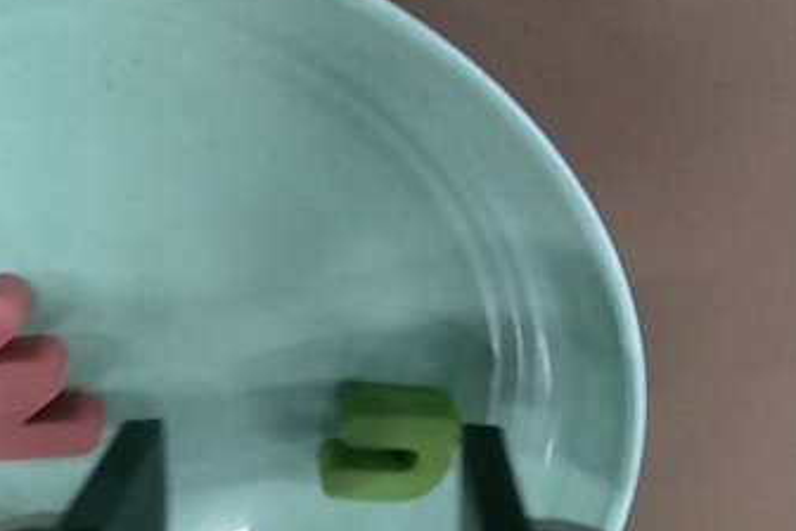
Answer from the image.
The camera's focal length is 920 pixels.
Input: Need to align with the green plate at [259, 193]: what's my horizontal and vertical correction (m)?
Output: 0.009 left; 0.051 up
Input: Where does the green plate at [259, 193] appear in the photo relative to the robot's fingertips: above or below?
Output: above
